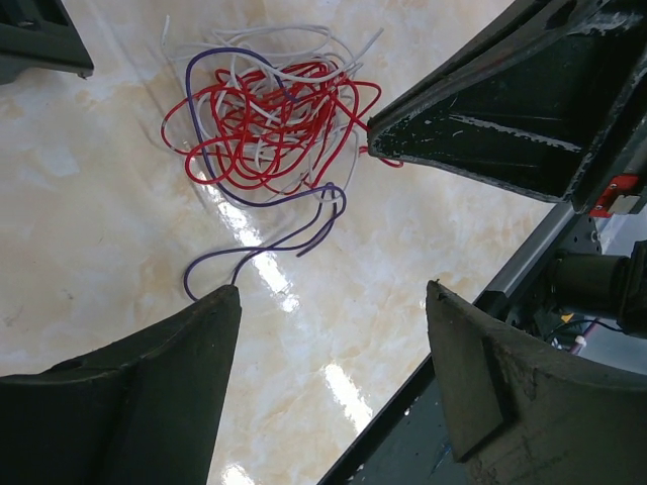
Q1. i need the depth for the table at pixel column 91, row 232
(Unit: metres)
A1. approx. 0.183 m

Q2. What's the camera depth reading for the spot at pixel column 21, row 361, in metres?
A2. approx. 0.170 m

Q3. Of the two, the spot at pixel column 233, row 28 and the spot at pixel column 431, row 81, which is closest to the camera?
A3. the spot at pixel column 431, row 81

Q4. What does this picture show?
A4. A close view from a gripper camera shows tangled red, white and purple cords on a shiny, cream-coloured marbled surface, with dark gripper parts around the edges.

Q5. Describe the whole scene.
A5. A messy pile of thin cords in red, white and dark purple lies on a glossy beige surface that reflects bright light. Dark gripper fingers come in from the bottom, and a worn black pointed part reaches in from the upper right. More dark equipment is visible beyond the edge of the surface at the lower right.

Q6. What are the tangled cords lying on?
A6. A shiny marbled surface

Q7. Checking: how far is the spot at pixel column 585, row 275 from my camera right now, in metres?
A7. approx. 0.374 m

